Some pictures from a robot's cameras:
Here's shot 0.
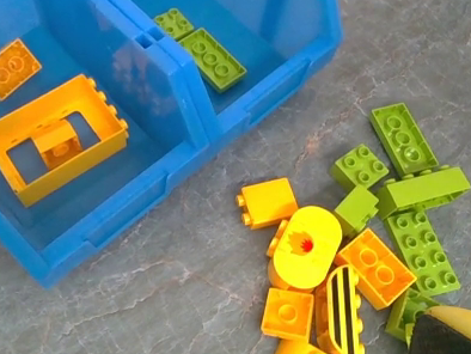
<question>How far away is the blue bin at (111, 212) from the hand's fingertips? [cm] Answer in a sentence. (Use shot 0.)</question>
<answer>The gap between the jaw tips and the blue bin at (111, 212) is about 22.9 cm.</answer>
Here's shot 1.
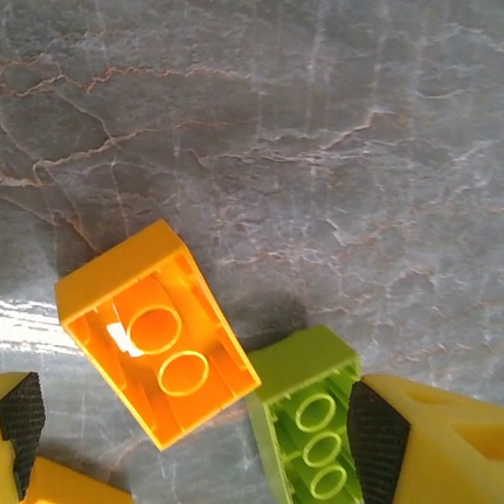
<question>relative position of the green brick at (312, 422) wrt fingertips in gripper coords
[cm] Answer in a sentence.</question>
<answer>The displacement from the fingertips to the green brick at (312, 422) in the end-effector frame is 3.5 cm right, 4.1 cm down and 2.9 cm forward.</answer>
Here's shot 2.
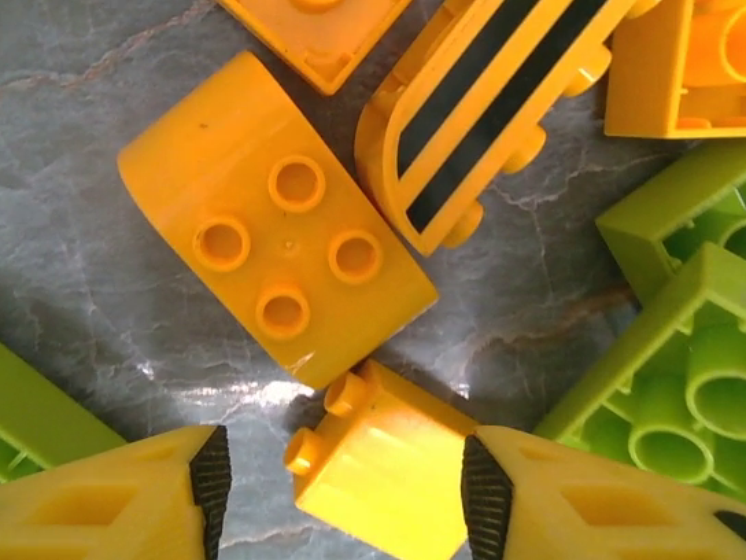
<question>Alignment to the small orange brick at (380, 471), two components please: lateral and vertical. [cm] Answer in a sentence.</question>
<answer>Lining the jaws up with the small orange brick at (380, 471) requires a translation of 0.7 cm right and 1.8 cm down.</answer>
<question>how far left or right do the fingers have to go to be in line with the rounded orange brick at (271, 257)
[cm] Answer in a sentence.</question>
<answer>To be in line with the rounded orange brick at (271, 257), the fingertips should slide 1.3 cm left.</answer>
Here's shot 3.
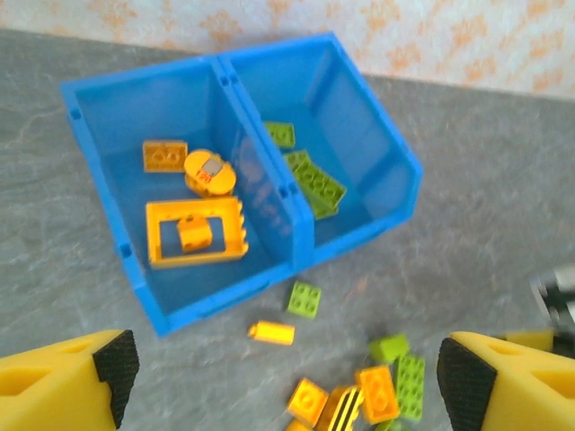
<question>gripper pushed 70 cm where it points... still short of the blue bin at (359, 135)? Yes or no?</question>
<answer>no</answer>
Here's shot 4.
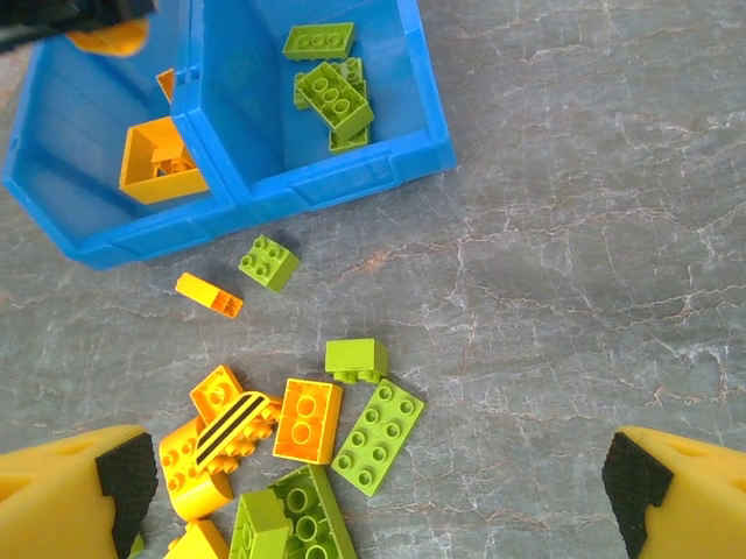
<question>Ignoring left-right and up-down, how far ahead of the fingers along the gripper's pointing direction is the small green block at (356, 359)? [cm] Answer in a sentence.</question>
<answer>To be level with the small green block at (356, 359), the gripper must still advance 15.9 cm.</answer>
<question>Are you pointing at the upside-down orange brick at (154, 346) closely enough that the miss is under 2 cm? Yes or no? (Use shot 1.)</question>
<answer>yes</answer>
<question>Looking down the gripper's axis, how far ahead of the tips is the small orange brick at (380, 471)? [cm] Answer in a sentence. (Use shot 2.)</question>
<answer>Along where the gripper points, the separation between its tips and the small orange brick at (380, 471) is 1.1 cm.</answer>
